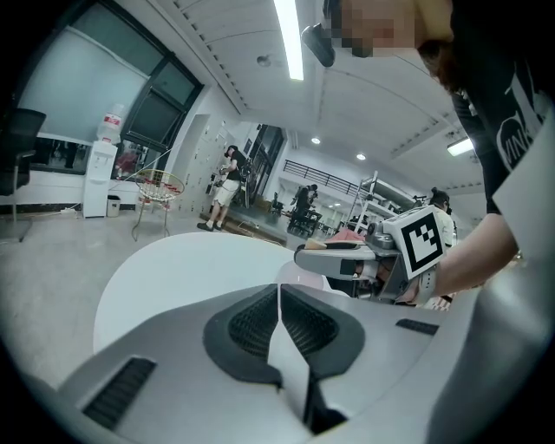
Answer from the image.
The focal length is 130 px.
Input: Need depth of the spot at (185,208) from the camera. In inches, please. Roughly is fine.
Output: 80 in
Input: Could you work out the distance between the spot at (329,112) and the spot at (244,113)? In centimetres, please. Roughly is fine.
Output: 212 cm
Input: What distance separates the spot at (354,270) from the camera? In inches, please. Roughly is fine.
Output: 5 in
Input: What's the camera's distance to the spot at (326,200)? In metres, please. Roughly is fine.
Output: 4.40 m
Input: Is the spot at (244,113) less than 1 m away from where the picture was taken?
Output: no
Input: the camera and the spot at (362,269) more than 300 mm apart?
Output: no
